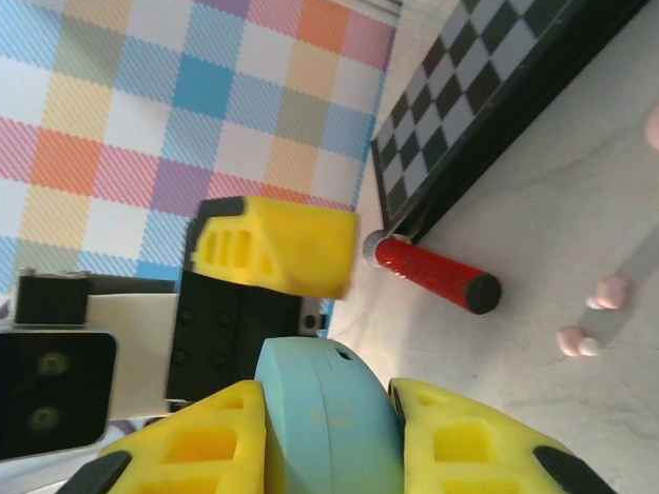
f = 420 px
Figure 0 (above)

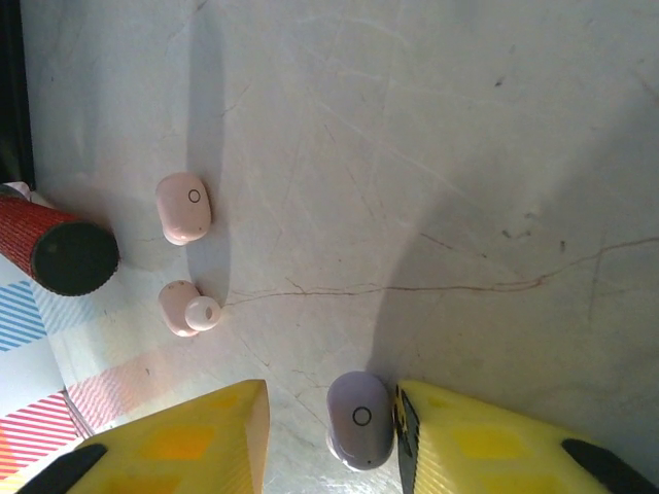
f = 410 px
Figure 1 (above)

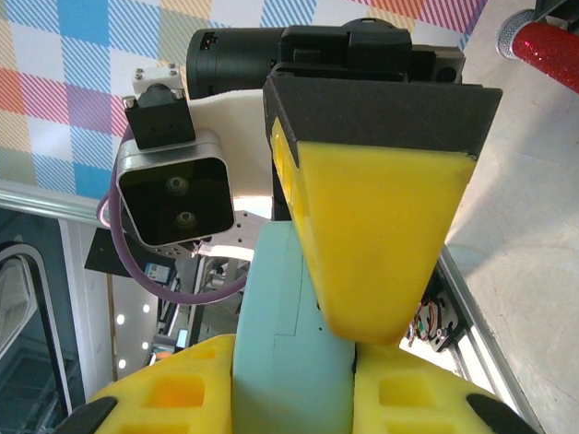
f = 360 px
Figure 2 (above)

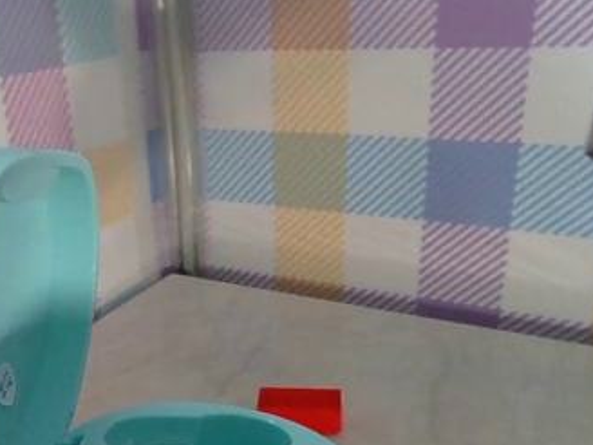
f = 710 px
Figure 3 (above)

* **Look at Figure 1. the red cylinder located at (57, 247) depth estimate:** 19.0 centimetres.
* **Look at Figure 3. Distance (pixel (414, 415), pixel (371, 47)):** 38.7 centimetres.
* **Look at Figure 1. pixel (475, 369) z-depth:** 7.8 centimetres.
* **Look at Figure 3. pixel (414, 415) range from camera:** 56.0 centimetres.
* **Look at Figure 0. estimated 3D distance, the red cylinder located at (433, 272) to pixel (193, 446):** 37.1 centimetres.
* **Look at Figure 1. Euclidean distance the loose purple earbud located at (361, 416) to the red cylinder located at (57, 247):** 17.2 centimetres.
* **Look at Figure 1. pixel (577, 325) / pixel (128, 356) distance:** 26.6 centimetres.
